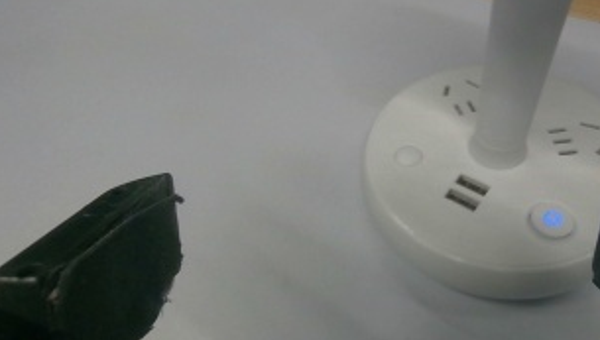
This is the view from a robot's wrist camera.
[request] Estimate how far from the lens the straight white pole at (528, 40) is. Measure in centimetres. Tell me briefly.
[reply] About 12.7 cm.
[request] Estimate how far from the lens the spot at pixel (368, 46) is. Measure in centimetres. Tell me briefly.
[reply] About 28.6 cm.
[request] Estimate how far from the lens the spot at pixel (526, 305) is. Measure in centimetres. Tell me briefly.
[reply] About 16.4 cm.
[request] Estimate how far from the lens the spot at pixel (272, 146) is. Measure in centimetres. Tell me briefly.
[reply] About 24.7 cm.
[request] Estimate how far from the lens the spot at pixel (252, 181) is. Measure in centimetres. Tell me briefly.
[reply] About 23.3 cm.
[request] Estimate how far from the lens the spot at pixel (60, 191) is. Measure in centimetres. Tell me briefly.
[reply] About 25.8 cm.
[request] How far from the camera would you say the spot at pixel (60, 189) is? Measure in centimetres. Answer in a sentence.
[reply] The spot at pixel (60, 189) sits about 25.9 cm away.
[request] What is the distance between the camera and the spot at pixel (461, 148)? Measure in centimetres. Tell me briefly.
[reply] Somewhere near 18.2 cm.
